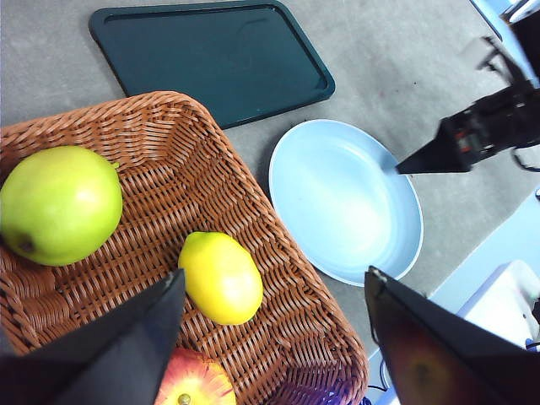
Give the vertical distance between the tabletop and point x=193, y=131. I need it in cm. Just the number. 4.8
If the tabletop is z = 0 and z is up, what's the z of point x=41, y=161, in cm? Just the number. 8.0
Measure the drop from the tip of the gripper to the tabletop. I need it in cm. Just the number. 21.2
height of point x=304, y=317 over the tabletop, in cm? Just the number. 4.4
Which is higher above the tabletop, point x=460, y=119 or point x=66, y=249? point x=460, y=119
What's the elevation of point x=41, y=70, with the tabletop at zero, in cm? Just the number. 0.0
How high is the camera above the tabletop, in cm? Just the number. 33.1
